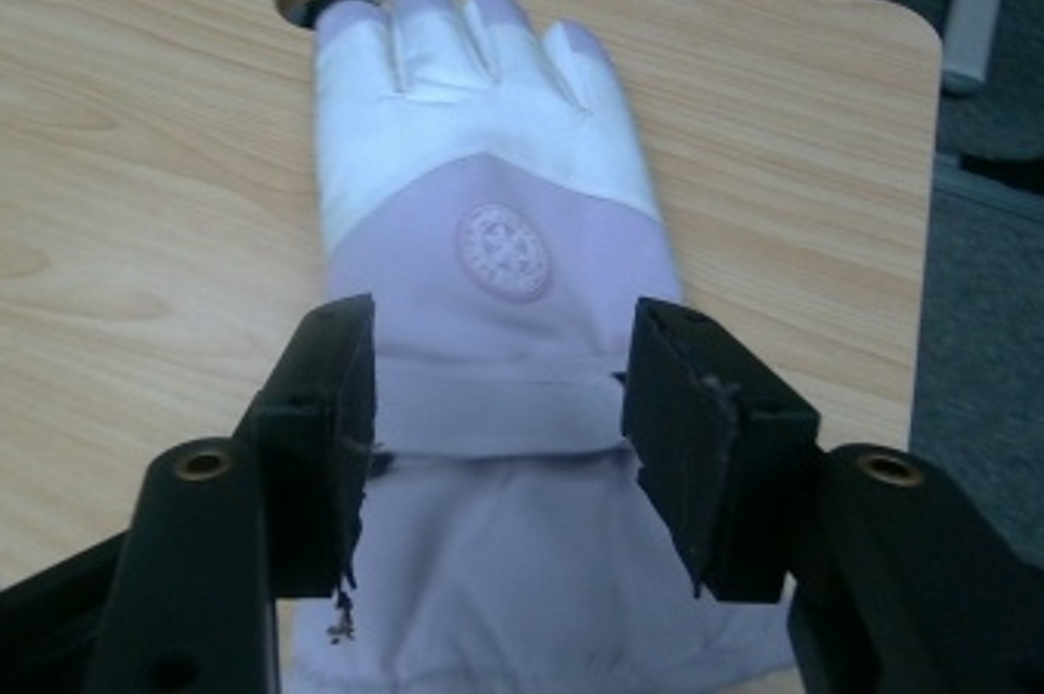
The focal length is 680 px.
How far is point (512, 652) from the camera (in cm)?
14.1
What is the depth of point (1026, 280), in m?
0.931
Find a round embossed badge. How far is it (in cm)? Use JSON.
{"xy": [503, 249], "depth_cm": 18.5}
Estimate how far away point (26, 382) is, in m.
0.209
